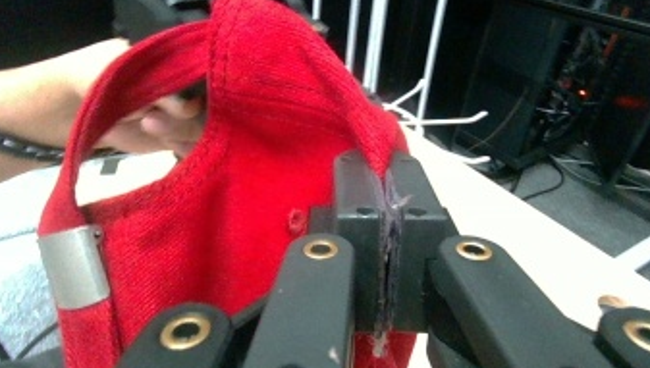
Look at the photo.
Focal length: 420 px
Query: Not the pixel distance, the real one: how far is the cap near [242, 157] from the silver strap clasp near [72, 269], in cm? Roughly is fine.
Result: Roughly 6 cm in a straight line.
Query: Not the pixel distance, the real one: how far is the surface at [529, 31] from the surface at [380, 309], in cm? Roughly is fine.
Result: Roughly 169 cm in a straight line.
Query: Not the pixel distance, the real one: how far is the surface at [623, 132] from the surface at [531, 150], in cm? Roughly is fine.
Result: Roughly 38 cm in a straight line.
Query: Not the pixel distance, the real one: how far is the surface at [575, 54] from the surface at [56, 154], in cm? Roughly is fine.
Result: Roughly 201 cm in a straight line.
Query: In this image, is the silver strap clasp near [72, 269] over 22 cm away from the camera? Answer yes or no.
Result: no
